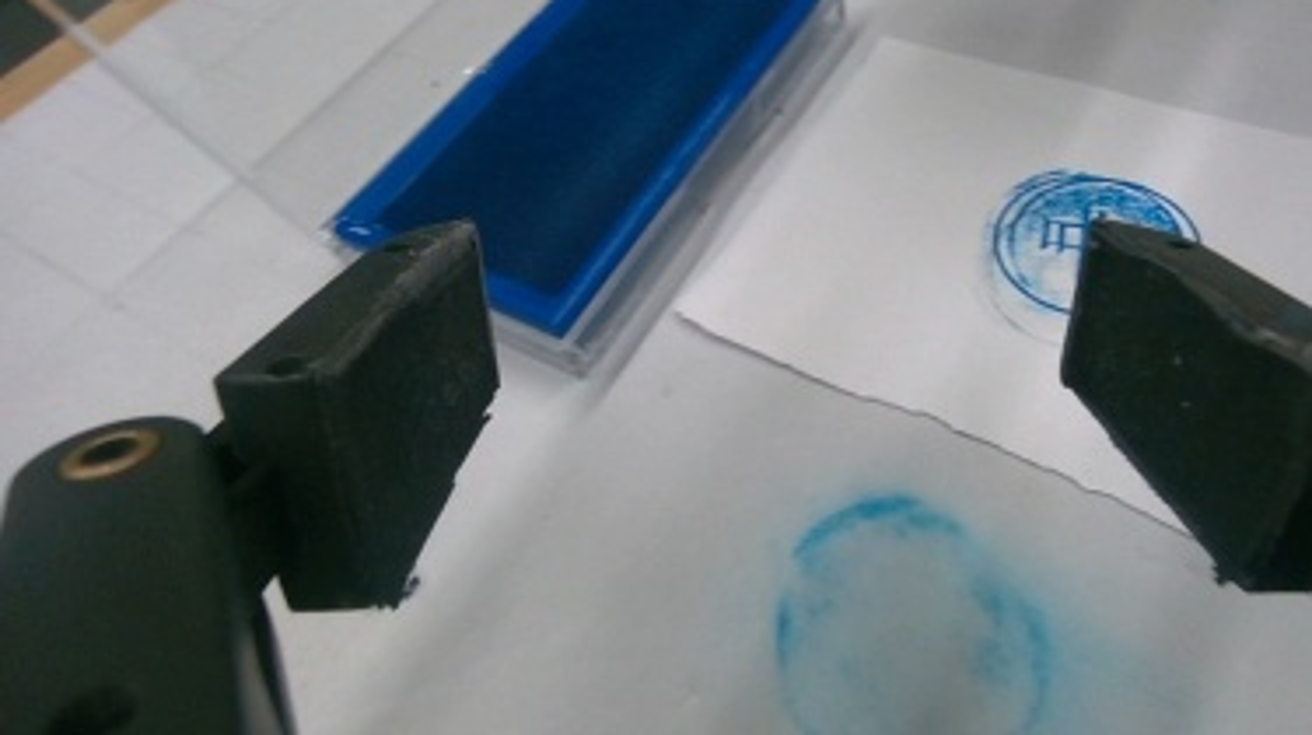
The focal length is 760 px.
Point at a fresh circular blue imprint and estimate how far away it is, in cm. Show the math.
Pixel: (914, 652)
Edge pixels: (778, 616), (1037, 616)
Span in pixels = 1037 − 778 = 259 px
True span ≈ 4.4 cm
Depth = focal length × true span ÷ span in pixels = 760 × 4.4 ÷ 259 = 12.9 cm
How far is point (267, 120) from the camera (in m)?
0.27
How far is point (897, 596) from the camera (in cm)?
13.4
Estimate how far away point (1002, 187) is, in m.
0.18
